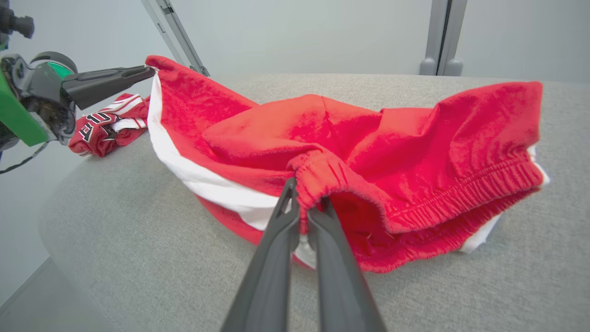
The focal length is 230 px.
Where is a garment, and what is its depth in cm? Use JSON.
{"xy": [109, 128], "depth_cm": 42.4}
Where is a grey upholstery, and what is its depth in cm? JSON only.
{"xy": [154, 261], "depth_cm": 25.1}
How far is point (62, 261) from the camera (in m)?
0.31
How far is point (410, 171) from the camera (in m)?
0.17
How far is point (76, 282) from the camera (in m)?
0.28
